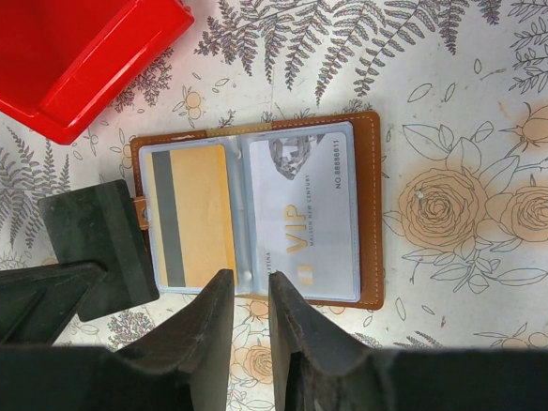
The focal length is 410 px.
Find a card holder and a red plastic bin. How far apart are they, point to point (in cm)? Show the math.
Card holder: pixel (191, 164), depth ≈ 23.9 cm
Red plastic bin: pixel (45, 56), depth ≈ 27.2 cm
Difference in the image plane ≈ 13.1 cm
Depth difference = 27.2 - 23.9 = 3.3 cm
Distance = √(difference in the image plane² + depth difference²) = √(13.1² + 3.3²) = 13.5 cm
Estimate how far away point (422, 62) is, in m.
0.192
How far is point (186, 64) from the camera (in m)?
0.245
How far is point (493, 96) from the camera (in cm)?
18.3
